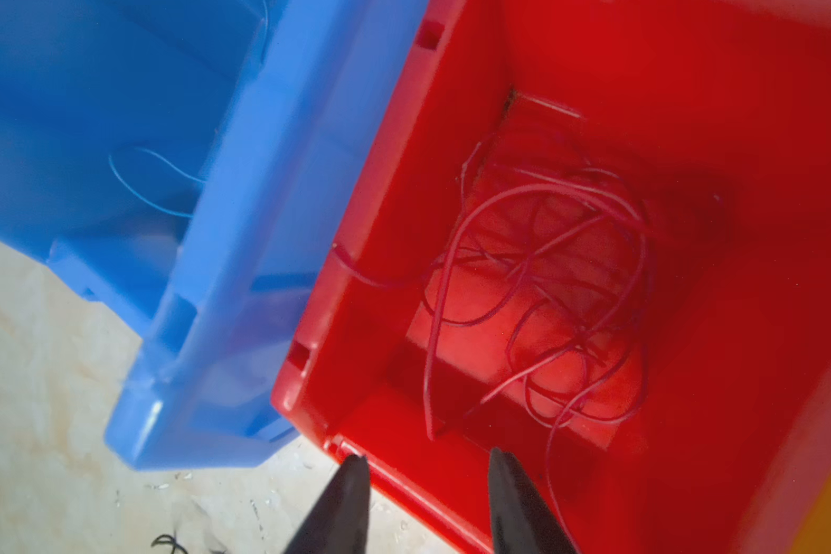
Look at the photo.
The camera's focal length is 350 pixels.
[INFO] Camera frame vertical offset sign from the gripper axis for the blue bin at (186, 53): up
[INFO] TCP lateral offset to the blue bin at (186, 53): 11.7 centimetres to the left
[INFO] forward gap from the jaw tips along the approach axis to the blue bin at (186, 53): 12.6 centimetres
